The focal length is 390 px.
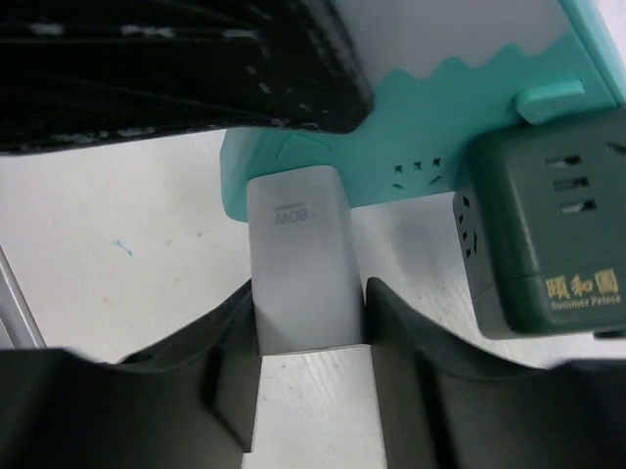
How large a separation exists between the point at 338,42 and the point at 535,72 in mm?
53

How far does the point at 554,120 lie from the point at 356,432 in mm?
196

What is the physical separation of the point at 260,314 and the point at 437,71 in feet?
0.26

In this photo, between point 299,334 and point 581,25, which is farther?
point 299,334

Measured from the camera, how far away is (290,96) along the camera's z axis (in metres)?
0.08

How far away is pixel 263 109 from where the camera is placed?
0.08 meters

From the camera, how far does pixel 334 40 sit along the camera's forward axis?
0.07 metres

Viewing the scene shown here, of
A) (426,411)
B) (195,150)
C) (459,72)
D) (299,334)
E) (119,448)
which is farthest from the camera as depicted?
(195,150)

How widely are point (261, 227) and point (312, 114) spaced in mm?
46

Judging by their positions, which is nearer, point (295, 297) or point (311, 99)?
point (311, 99)

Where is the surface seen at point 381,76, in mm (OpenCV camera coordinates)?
(14, -37, 87)

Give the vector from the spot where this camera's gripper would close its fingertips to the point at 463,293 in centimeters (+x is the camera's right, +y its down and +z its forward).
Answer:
(8.2, 1.2, 6.7)

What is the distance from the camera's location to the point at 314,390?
0.23 m

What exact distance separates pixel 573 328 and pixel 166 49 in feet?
0.34

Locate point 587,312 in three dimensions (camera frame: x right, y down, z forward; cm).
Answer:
(6.4, 1.7, 9.1)

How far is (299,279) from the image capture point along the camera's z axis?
0.11 metres

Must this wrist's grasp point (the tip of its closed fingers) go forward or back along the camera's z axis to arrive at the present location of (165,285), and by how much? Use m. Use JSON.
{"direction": "forward", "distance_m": 0.093}

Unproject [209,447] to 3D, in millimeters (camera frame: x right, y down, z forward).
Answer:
(-21, 38, 71)

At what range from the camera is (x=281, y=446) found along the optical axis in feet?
0.77

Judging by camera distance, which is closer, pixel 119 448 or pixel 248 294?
pixel 119 448

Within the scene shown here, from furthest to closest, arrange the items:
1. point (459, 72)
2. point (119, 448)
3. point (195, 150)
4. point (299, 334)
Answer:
point (195, 150)
point (299, 334)
point (459, 72)
point (119, 448)

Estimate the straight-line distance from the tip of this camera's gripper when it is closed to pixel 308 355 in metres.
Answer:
0.10

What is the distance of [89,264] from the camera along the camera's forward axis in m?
0.25

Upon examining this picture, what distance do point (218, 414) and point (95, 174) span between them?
9.06 inches

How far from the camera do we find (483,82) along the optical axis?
9.1 centimetres

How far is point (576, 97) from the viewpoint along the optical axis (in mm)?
94

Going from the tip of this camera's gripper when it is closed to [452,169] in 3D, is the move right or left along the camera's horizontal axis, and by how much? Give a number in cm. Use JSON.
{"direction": "right", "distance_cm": 4.4}
